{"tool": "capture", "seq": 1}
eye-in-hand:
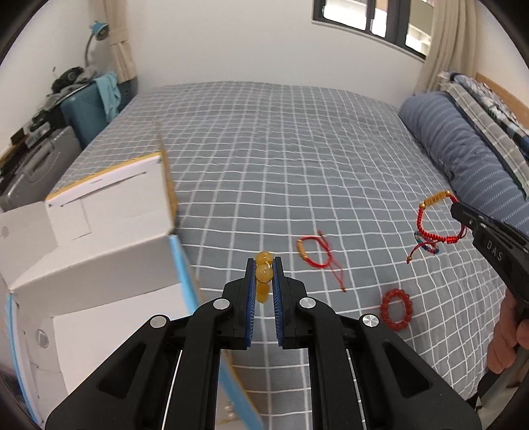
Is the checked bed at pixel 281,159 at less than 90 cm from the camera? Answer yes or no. Yes.
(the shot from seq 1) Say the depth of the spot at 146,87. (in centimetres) 86
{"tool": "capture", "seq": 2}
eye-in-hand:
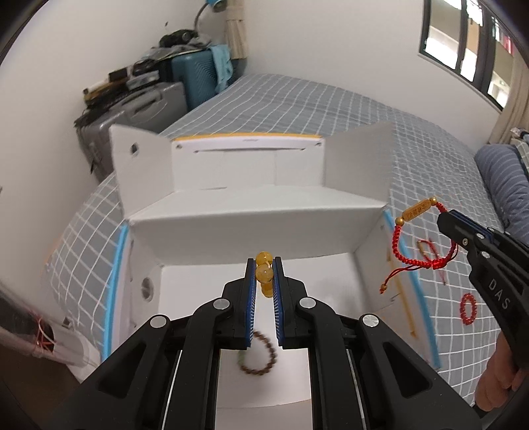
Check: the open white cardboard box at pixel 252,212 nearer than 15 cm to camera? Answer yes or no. No.
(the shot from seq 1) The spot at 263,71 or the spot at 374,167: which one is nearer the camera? spot at 374,167
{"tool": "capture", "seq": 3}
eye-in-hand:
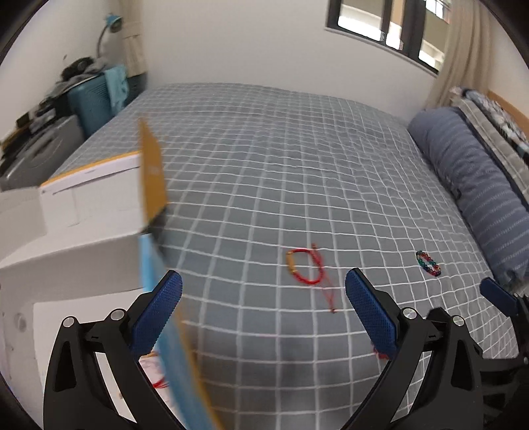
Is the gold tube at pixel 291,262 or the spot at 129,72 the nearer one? gold tube at pixel 291,262
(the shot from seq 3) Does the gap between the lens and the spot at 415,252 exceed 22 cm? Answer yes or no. Yes.
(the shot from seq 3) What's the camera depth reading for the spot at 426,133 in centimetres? 63
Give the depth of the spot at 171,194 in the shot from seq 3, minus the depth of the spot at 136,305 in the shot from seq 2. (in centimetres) 20
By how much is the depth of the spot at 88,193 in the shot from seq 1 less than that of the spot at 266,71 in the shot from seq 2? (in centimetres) 66
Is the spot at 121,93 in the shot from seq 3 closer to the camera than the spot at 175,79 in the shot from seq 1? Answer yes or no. Yes.
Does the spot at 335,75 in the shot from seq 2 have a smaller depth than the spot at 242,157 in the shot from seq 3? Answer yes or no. No.
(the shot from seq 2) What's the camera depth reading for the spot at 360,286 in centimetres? 29
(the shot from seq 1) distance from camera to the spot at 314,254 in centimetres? 33
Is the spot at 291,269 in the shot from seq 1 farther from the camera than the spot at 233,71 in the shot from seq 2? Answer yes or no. No.
